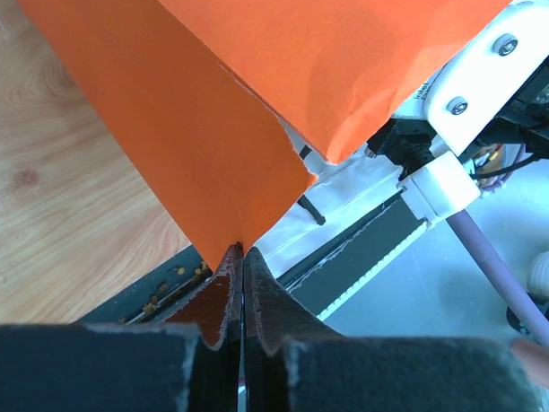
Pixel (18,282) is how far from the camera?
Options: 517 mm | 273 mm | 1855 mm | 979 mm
273 mm
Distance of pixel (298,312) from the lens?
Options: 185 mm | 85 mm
85 mm
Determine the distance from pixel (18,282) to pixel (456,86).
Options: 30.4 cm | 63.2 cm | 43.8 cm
30.4 cm
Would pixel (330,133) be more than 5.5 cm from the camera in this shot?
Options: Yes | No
Yes
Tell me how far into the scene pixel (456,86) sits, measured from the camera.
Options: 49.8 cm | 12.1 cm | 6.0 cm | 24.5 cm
12.1 cm
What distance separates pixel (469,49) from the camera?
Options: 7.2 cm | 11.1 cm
11.1 cm
